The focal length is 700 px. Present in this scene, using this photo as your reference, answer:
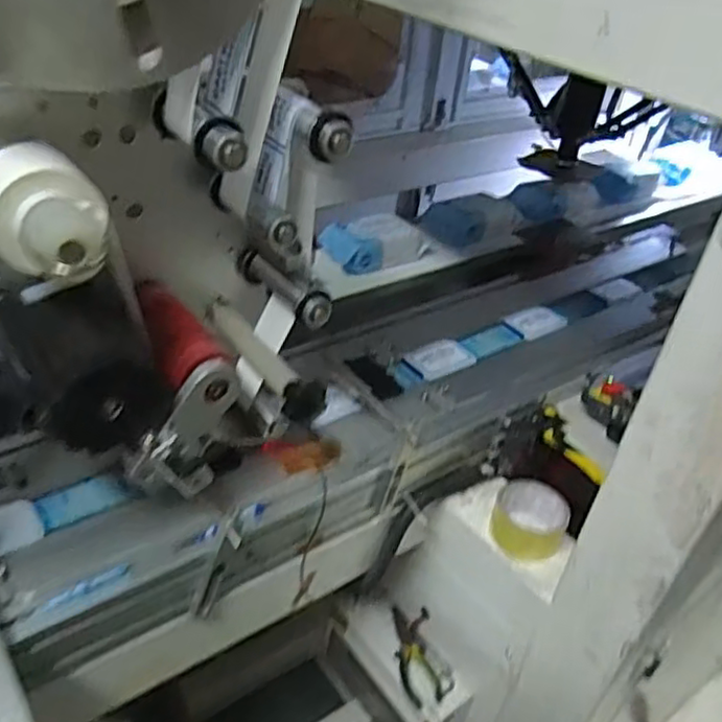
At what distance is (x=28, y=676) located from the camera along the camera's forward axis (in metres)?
0.608

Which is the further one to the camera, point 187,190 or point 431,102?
point 431,102

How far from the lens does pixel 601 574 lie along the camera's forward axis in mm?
697

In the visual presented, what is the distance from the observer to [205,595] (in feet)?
2.291

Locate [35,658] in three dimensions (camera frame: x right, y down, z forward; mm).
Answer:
(-292, 267, 605)

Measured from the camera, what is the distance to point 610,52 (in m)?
0.547

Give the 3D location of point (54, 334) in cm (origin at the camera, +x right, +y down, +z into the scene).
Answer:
(-24.7, -2.0, 56.0)

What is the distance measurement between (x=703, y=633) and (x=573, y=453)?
71.4 centimetres

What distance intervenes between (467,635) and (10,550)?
595 mm

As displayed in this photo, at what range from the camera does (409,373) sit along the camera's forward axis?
0.932m

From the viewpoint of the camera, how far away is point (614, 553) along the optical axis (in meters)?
0.672

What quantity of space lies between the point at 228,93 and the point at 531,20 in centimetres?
25.9

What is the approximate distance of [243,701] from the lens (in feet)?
4.163

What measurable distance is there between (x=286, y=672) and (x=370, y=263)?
0.797 m

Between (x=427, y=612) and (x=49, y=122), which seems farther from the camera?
(x=427, y=612)

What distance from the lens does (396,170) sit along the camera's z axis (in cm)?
161.4

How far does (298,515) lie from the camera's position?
2.409 ft

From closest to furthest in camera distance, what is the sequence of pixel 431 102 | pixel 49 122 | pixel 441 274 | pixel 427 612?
1. pixel 49 122
2. pixel 427 612
3. pixel 441 274
4. pixel 431 102

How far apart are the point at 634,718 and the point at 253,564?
3.173 ft

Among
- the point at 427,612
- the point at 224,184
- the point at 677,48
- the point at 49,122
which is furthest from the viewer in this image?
the point at 427,612

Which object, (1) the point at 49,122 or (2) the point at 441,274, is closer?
(1) the point at 49,122

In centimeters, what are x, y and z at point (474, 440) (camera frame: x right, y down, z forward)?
(14.5, 10.3, 88.4)

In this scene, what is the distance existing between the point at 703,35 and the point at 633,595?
1.591ft
